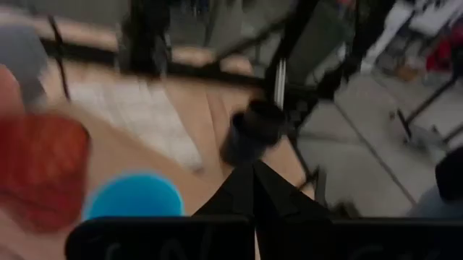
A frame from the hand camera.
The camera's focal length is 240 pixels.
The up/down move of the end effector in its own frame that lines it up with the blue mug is 0.094 meters down.
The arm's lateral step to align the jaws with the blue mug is 0.116 meters left.
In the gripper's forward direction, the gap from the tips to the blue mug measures 0.112 meters.
